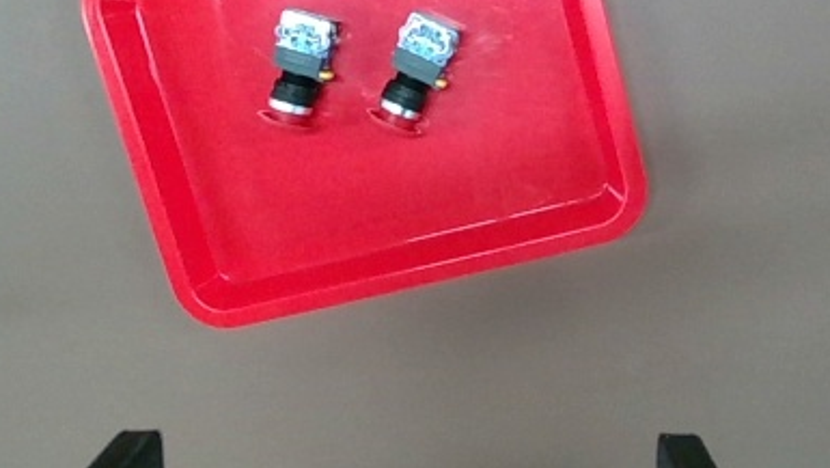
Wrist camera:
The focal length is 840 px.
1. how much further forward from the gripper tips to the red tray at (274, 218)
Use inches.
About 16.9 in along the axis.
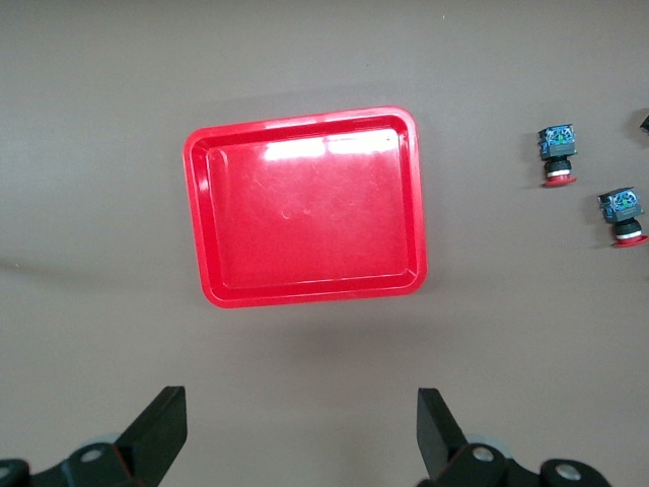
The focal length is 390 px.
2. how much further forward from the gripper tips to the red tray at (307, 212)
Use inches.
About 17.0 in along the axis.
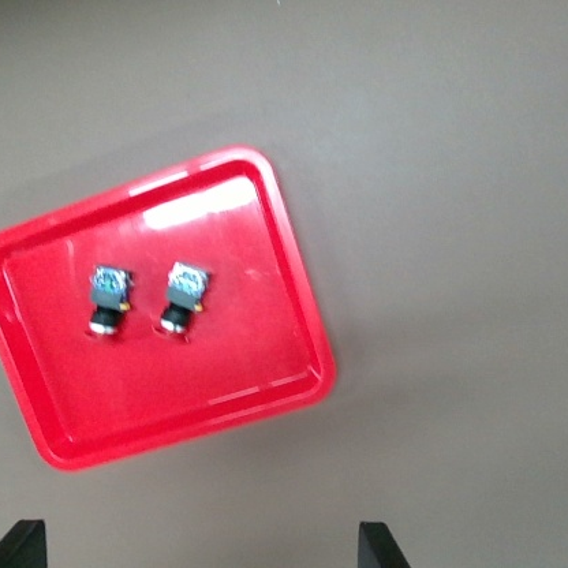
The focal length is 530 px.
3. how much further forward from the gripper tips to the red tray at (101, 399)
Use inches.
About 16.5 in along the axis.
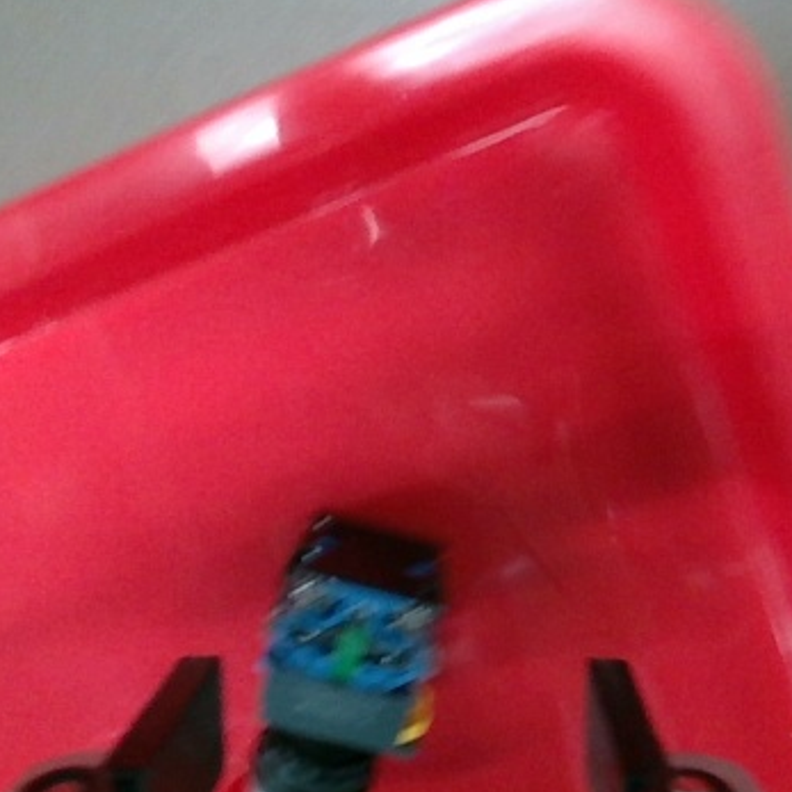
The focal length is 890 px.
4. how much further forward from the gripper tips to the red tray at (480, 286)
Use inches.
About 1.3 in along the axis.
